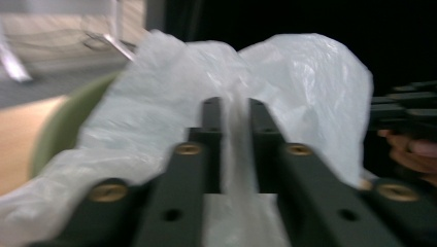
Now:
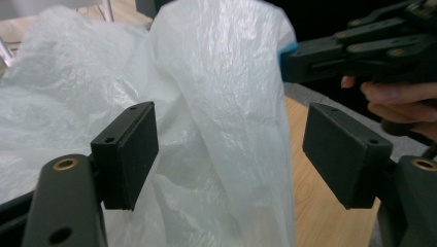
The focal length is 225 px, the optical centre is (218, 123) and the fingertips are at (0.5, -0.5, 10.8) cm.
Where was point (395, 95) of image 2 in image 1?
[433, 150]
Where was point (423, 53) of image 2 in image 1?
out of view
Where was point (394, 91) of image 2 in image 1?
[433, 147]
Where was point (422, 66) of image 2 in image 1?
out of view
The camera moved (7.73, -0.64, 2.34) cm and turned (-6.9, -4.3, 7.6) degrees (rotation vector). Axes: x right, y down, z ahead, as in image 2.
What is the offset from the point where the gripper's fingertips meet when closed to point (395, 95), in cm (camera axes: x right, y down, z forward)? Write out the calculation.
In image 1: (433, 150)
Lens distortion: small
With the camera's turn undone = (433, 150) rotated by (6.9, 4.3, -7.6) degrees = (468, 92)
Parallax in x = 468 - 395 = 73 px
Pixels from centre = 468 - 218 = 250 px
Depth = (focal length × move right - pixels from centre × move ahead) / parallax = (225 × 7.73 - 250 × 2.34) / 73 = (1739.25 - 585) / 73 = 1154.25 / 73 = 15.8 cm
Right of the camera ≈ 12.6 cm
Down from the camera ≈ -2.0 cm
From the fingertips = (right, down, depth) - fingertips = (12.6, -2.0, 15.8) - (0.5, -0.5, 10.8) = (12.1, -1.5, 5.0) cm
Is that point where the fingertips would close? no
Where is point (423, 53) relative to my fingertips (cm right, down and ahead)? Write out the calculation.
In image 1: out of view, so can't triangulate
Depth by eye ≈ 14.7 cm
Right of the camera ≈ 13.5 cm
Down from the camera ≈ -4.7 cm
From the fingertips = (right, down, depth) - fingertips = (13.5, -4.7, 14.7) - (0.5, -0.5, 10.8) = (13.0, -4.2, 3.9) cm
Is that point where the fingertips would close? no
